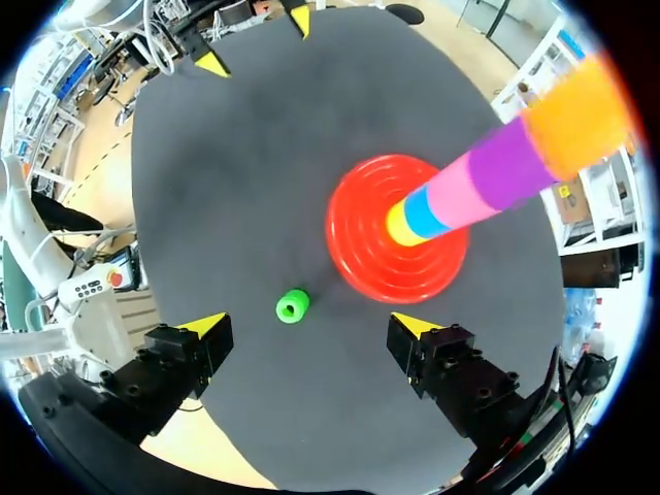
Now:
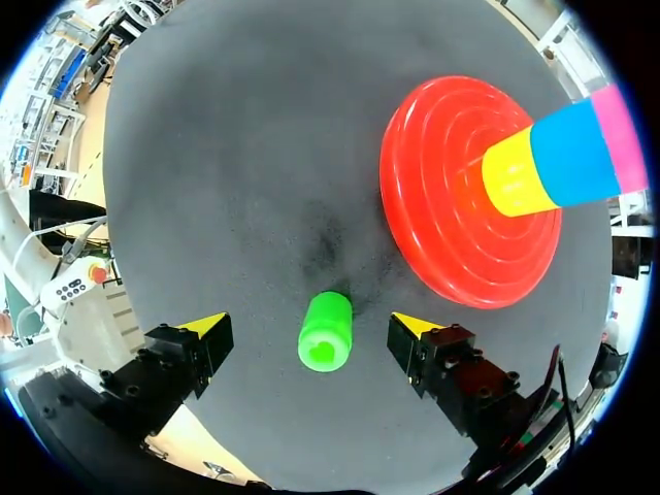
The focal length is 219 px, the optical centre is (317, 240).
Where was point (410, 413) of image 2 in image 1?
[355, 380]
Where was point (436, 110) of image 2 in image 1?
[362, 187]
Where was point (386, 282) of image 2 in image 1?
[329, 285]
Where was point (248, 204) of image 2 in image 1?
[253, 239]
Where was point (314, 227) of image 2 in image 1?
[289, 253]
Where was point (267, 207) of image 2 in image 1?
[264, 241]
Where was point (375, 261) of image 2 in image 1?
[323, 273]
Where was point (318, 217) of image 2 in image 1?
[292, 248]
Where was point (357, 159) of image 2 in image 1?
[315, 216]
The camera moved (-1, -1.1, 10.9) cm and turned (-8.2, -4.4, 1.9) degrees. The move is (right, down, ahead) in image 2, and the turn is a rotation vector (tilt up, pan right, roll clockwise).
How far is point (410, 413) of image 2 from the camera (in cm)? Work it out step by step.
Match in image 1: (355, 380)
Lens distortion: too large to triangulate
Estimated depth ≈ 12.5 cm
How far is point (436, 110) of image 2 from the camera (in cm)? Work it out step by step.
Match in image 1: (362, 187)
Lens distortion: too large to triangulate
Estimated depth ≈ 9.8 cm
